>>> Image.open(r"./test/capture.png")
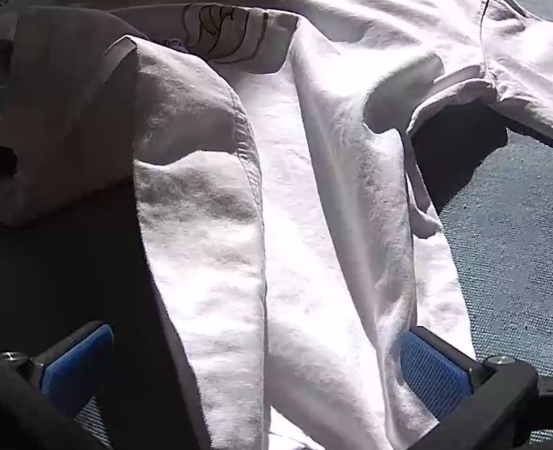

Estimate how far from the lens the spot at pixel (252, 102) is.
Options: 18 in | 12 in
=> 12 in
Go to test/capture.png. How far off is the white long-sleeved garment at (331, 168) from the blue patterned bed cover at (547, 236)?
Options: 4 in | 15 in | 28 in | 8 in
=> 4 in
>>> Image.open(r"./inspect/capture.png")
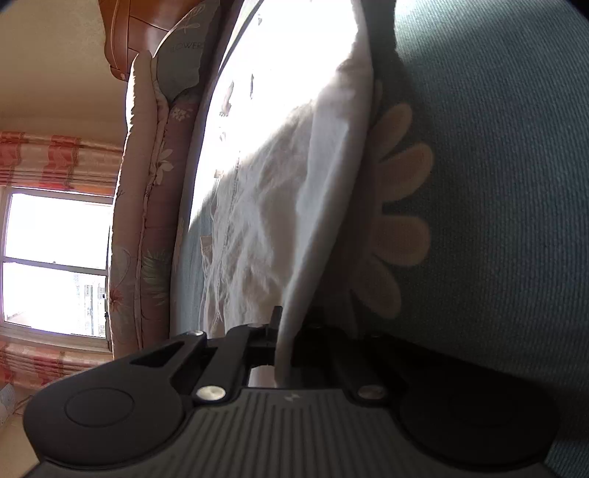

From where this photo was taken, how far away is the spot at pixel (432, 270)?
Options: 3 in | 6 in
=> 3 in
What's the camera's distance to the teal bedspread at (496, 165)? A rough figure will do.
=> 2 in
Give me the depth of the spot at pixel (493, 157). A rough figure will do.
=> 2 in
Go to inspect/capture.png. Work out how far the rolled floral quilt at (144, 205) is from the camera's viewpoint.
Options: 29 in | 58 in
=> 29 in
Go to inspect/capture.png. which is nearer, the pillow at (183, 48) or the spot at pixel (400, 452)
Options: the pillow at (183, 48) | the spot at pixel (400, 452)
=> the spot at pixel (400, 452)
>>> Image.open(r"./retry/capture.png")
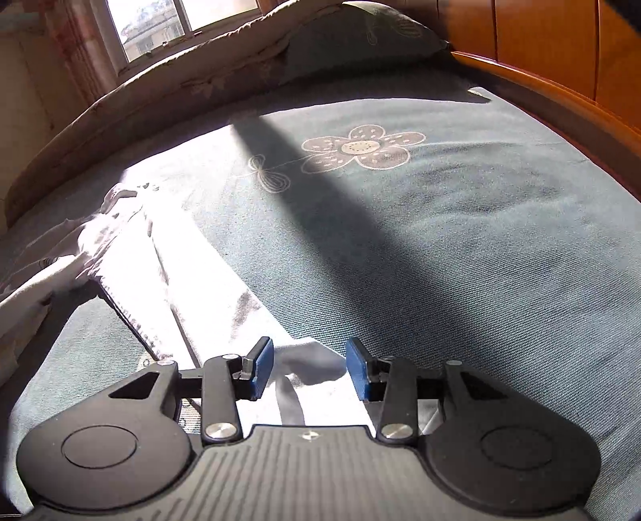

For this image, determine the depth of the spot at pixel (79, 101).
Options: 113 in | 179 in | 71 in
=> 71 in
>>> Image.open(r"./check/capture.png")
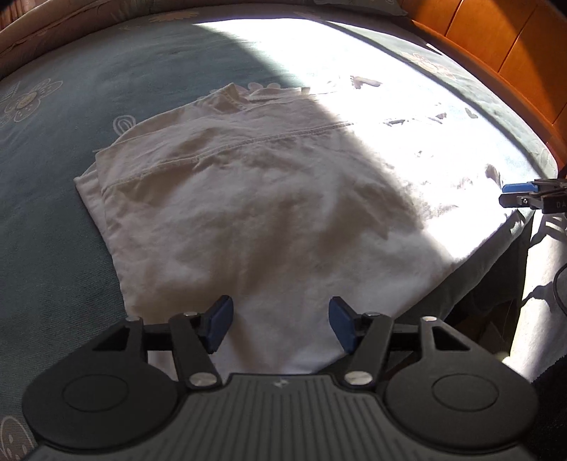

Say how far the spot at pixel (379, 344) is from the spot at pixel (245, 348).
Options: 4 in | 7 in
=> 4 in
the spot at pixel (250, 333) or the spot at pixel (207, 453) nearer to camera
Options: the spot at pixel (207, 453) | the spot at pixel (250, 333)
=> the spot at pixel (207, 453)
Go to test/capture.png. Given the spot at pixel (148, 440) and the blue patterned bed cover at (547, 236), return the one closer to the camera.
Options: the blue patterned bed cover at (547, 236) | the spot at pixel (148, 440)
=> the spot at pixel (148, 440)
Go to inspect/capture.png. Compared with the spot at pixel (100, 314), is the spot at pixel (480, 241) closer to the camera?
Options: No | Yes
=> Yes
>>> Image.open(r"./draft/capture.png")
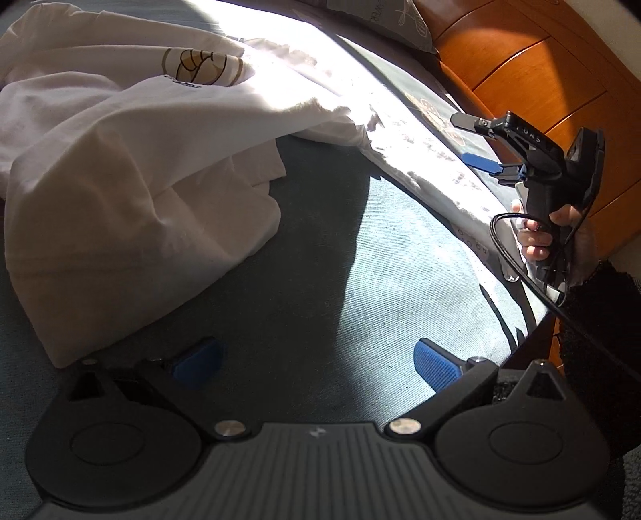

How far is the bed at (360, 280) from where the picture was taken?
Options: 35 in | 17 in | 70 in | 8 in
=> 8 in
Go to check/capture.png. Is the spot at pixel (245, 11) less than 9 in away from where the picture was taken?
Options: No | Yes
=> No
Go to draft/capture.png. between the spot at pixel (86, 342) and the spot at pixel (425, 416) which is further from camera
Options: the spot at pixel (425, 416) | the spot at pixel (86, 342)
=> the spot at pixel (86, 342)
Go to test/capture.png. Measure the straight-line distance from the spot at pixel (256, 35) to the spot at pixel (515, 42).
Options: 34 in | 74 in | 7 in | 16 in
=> 7 in
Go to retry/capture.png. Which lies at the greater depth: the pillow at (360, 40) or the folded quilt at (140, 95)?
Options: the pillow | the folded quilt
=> the folded quilt
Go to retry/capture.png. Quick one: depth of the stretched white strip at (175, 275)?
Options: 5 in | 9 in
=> 9 in
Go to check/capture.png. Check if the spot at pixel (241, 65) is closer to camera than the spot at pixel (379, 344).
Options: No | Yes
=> No
